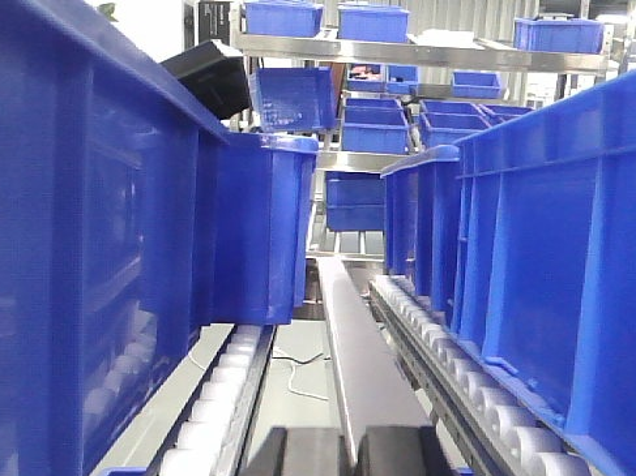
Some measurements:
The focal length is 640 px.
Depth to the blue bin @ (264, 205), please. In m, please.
roughly 0.542 m
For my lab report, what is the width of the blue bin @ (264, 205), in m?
roughly 0.075 m
